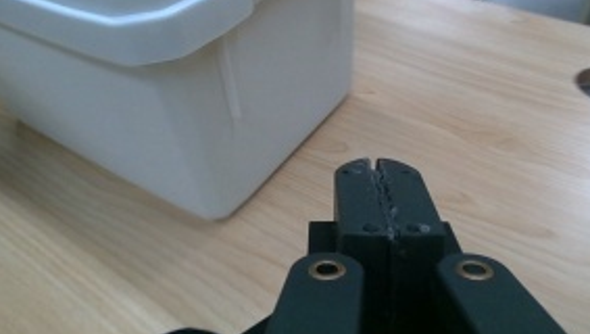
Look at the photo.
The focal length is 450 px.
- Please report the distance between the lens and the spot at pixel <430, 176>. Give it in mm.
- 276 mm
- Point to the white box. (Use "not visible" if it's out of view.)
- <136, 49>
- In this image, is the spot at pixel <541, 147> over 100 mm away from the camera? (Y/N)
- Y
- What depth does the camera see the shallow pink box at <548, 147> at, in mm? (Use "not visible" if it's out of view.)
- not visible
